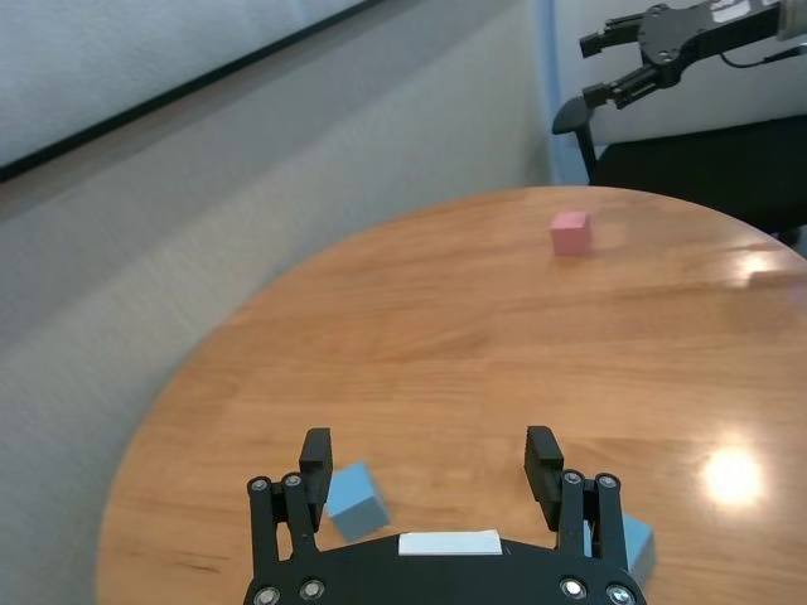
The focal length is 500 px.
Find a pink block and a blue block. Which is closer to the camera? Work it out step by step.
Pink block: at (570, 226), depth ≈ 45.7 cm
Blue block: at (354, 507), depth ≈ 29.3 cm
Compare the depths: 29.3 < 45.7
Closer to the camera: blue block
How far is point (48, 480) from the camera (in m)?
0.47
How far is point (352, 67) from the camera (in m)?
0.75
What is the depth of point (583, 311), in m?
0.41
